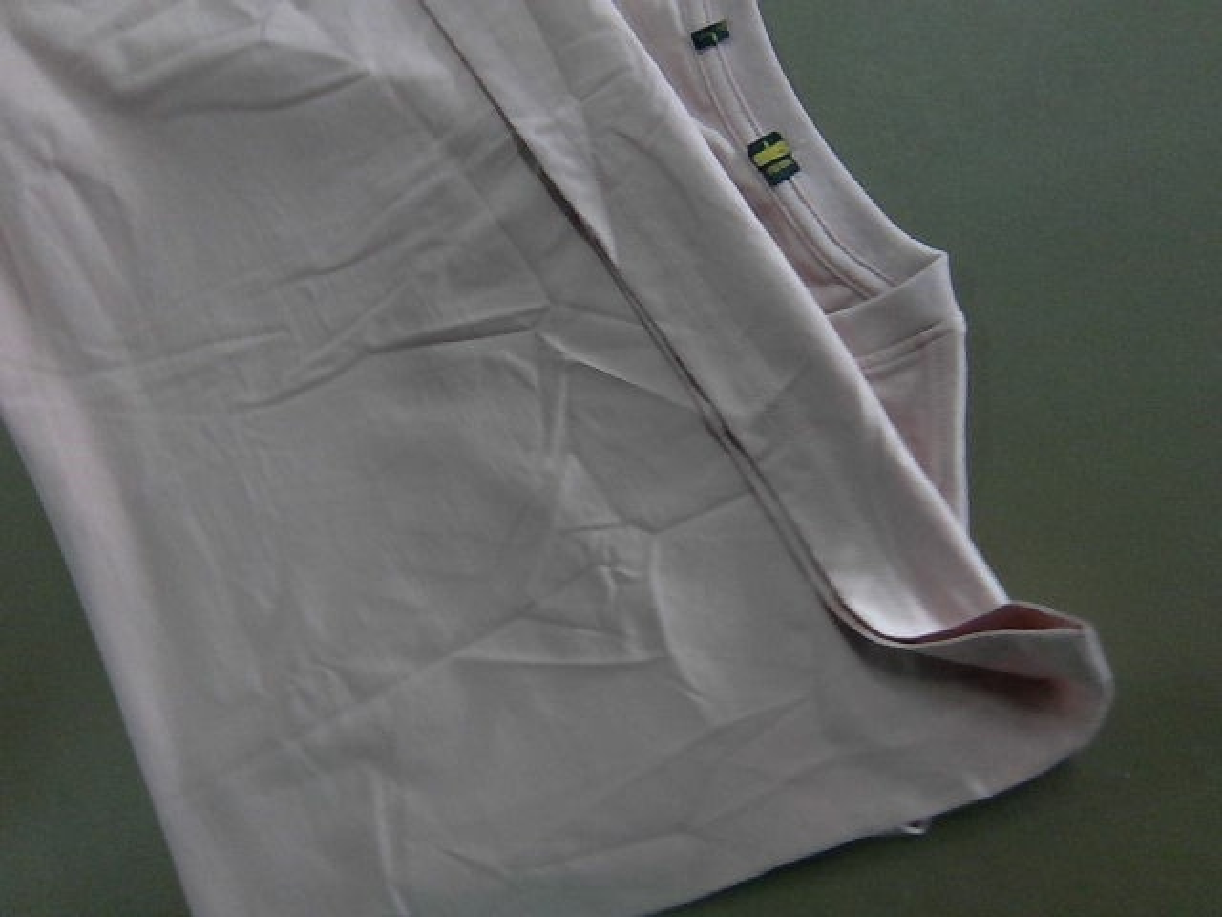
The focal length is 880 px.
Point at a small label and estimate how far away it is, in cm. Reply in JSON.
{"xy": [770, 151], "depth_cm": 29.5}
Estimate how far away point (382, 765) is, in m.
0.319
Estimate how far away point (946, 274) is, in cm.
27.8
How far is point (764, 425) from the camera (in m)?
0.289
